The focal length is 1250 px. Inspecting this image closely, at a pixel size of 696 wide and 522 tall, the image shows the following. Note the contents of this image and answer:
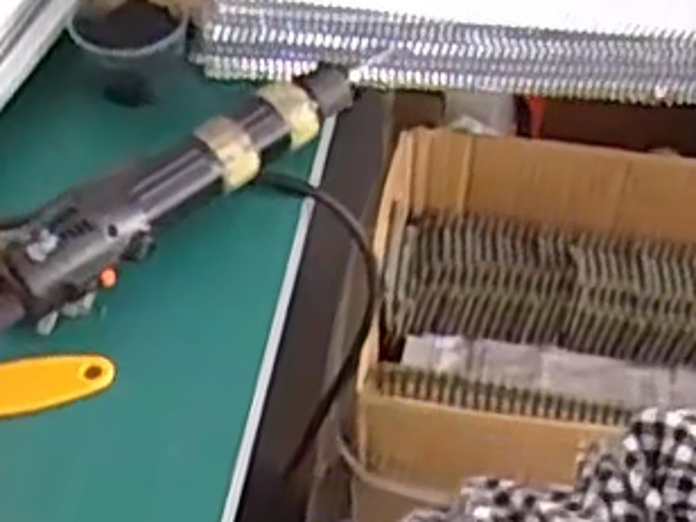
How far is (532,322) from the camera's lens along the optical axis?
0.886 meters

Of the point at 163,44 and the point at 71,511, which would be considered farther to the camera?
the point at 163,44

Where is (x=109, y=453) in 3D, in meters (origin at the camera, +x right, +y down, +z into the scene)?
(-0.123, 0.099, 0.653)

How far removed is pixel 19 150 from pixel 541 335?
1.256ft

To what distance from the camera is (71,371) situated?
0.604m

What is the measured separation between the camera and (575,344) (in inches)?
35.06

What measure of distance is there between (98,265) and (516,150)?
0.362 m

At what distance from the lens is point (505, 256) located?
0.908m

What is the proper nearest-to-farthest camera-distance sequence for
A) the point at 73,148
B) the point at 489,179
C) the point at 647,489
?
1. the point at 647,489
2. the point at 73,148
3. the point at 489,179

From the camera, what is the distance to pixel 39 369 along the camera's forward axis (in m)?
0.602

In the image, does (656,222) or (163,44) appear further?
(656,222)

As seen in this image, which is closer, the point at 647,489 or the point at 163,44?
the point at 647,489

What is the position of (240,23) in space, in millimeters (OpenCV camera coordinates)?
(-60, -133, 711)

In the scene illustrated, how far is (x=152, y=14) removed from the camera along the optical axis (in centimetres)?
74.1

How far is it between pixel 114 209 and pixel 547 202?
1.242ft

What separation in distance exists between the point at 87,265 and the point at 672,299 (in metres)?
0.438

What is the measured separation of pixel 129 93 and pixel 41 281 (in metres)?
0.162

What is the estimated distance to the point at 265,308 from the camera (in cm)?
69.6

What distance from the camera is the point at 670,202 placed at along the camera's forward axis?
2.897ft

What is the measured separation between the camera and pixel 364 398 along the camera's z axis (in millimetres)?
725

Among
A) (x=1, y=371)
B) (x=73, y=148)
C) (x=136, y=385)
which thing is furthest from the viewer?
(x=73, y=148)

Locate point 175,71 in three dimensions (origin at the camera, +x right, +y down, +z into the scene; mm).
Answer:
(-97, -107, 721)

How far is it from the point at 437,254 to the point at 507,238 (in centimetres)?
5.7
